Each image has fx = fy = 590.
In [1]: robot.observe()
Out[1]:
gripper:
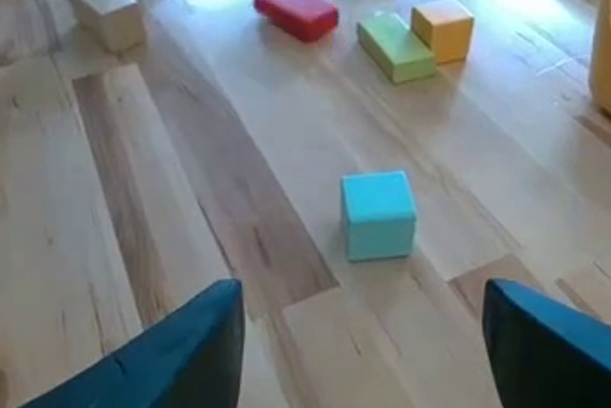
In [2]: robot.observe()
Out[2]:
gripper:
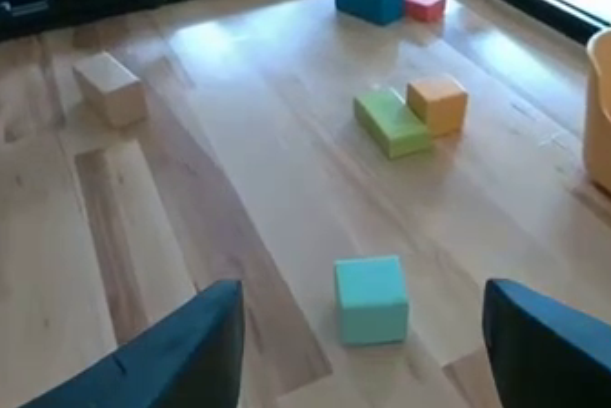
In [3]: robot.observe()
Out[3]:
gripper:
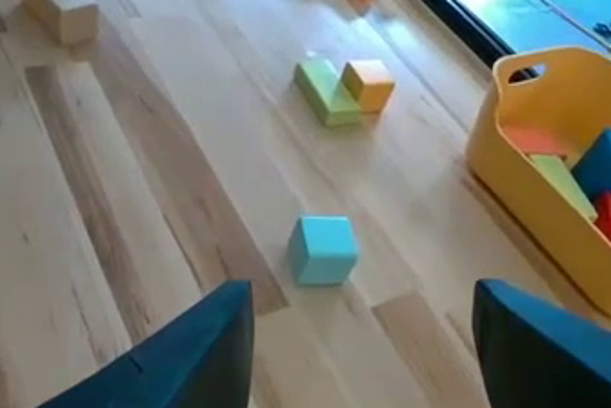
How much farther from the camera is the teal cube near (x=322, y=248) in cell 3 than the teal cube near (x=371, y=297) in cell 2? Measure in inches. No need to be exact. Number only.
3
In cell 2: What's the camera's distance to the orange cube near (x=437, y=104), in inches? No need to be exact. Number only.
15
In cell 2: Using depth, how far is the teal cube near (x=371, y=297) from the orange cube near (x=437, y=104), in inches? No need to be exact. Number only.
7
